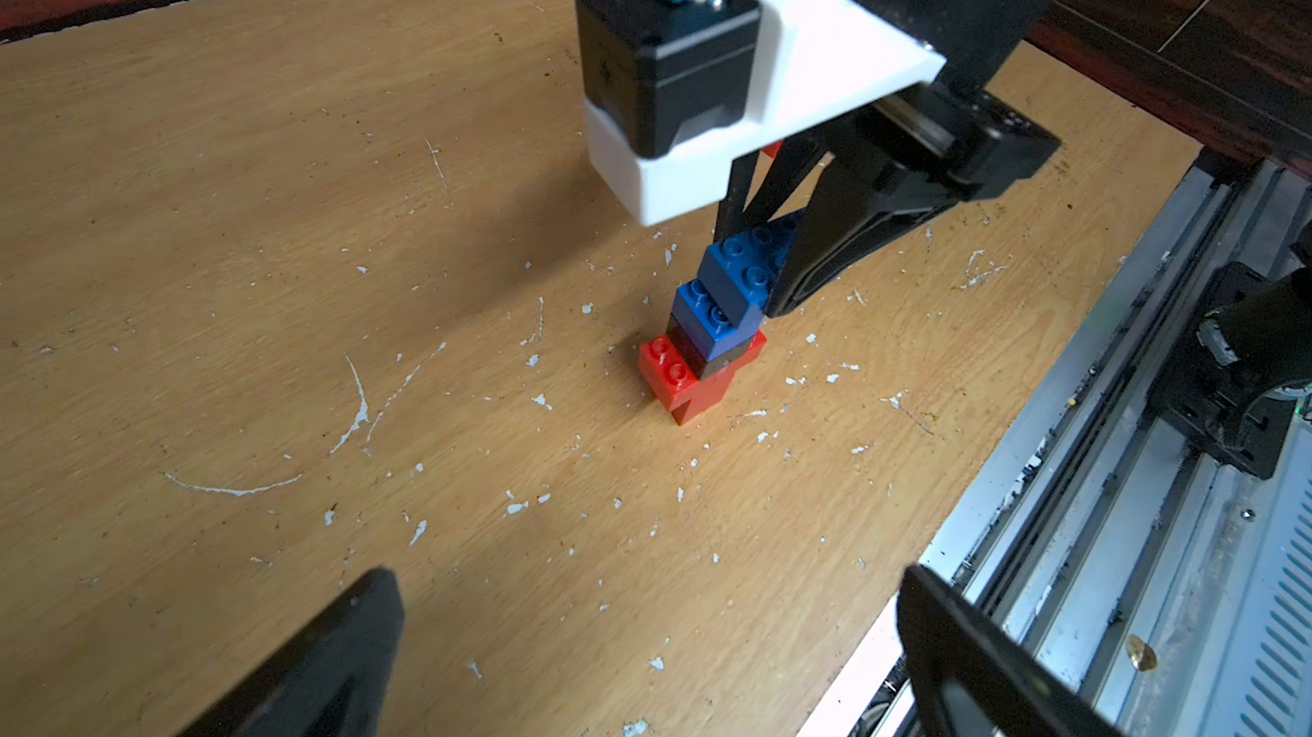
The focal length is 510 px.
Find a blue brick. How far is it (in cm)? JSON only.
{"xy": [697, 313], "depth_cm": 23.2}
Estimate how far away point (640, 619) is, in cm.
25.1
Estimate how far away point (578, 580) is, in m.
0.257
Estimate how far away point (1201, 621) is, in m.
0.278
